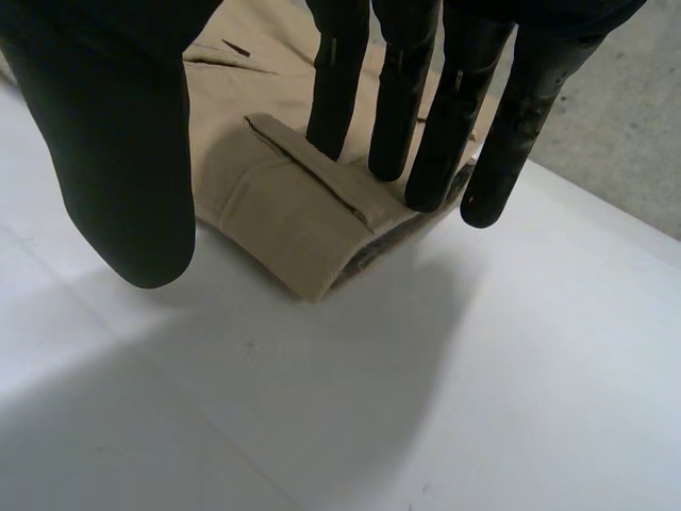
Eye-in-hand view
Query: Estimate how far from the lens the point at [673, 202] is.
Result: About 47.6 cm from the camera.
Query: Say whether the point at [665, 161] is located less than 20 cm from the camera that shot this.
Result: no
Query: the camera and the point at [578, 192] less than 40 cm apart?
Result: no
